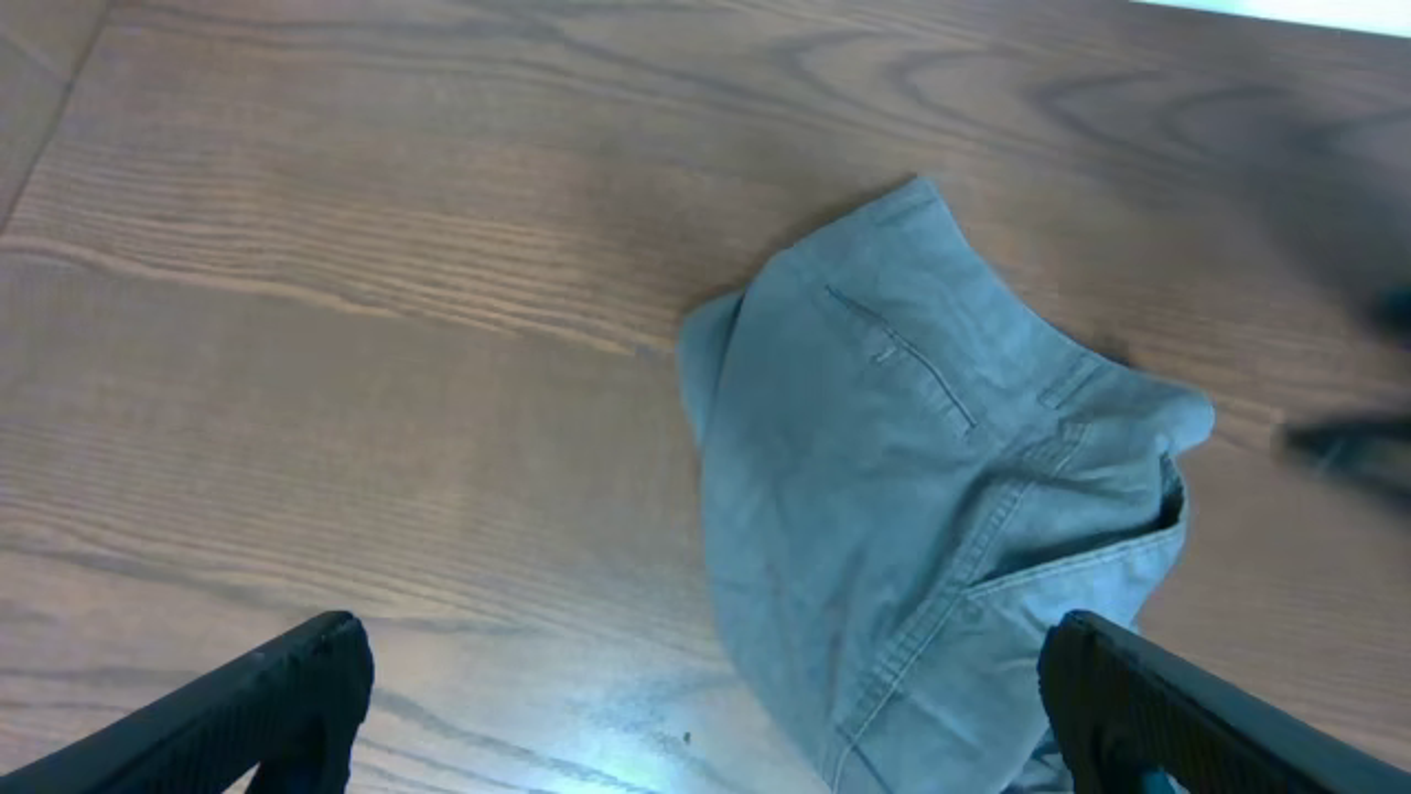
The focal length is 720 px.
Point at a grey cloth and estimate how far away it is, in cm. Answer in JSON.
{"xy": [942, 497], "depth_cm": 43.4}
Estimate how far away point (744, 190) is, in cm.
51.2
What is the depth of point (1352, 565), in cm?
44.6
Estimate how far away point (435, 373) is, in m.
0.476
